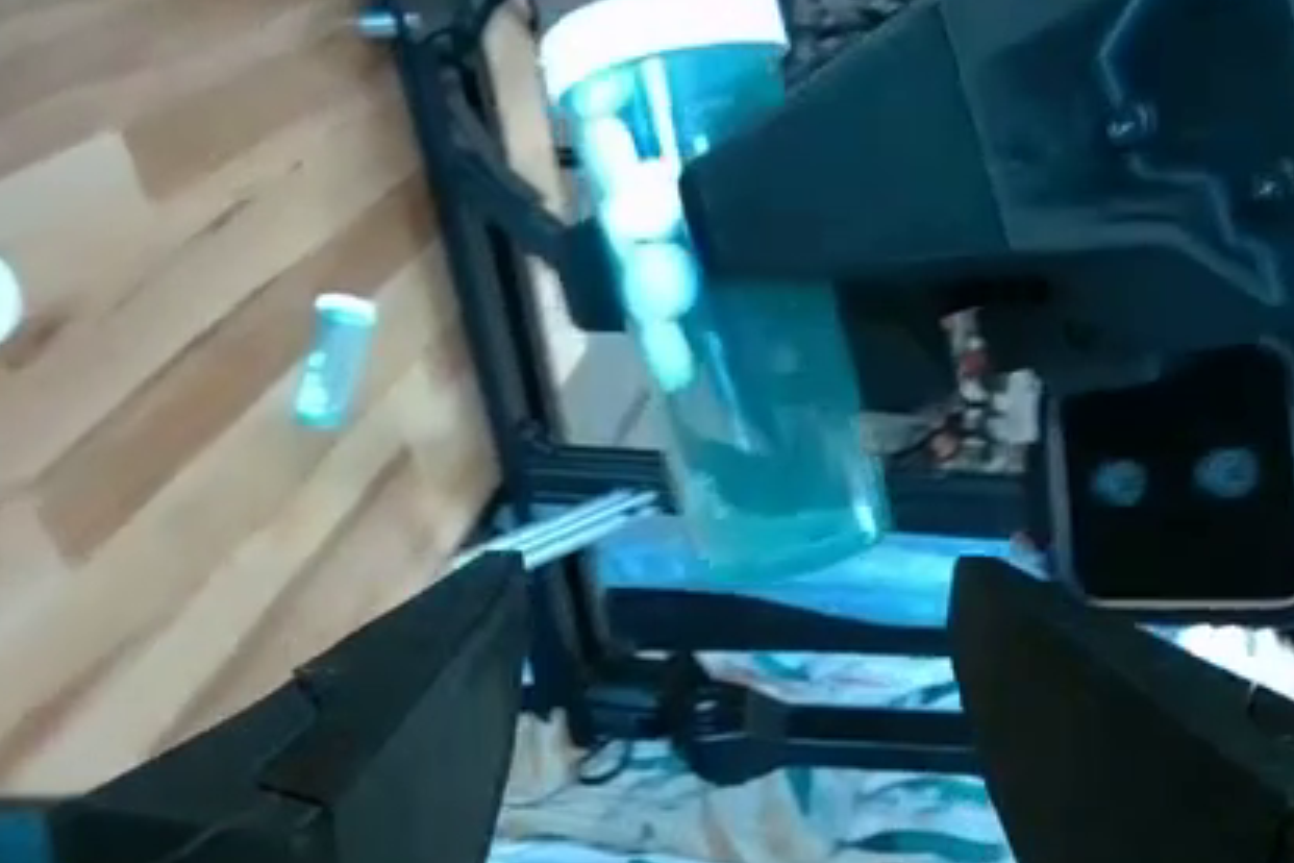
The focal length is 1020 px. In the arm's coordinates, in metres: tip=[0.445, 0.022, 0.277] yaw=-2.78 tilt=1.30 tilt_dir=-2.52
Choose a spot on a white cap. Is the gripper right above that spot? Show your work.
White cap: at (698, 10)
Where the gripper would land: left of the image
Gap right in the image ≈ 0.034 m
Gap up in the image ≈ 0.073 m
Image right, in the arm's axes = (cos(yaw), sin(yaw)) = (cos(-2.78), sin(-2.78)) = (-0.935, -0.354)
Image up, in the arm's axes = (-sin(yaw), cos(yaw)) = (0.354, -0.935)
Move = gap right × image right + gap up × image up = 0.034 × (-0.935, -0.354) + 0.073 × (0.354, -0.935) = (-0.006, -0.080) m
Target = tip + move = (0.445, 0.022) + (-0.006, -0.080) = (0.439, -0.058) m
Distance to move = √((-0.006)² + (-0.080)²) = 0.080 m
Lined up (within 0.02 m)? 0.080 ≥ 0.02, so no
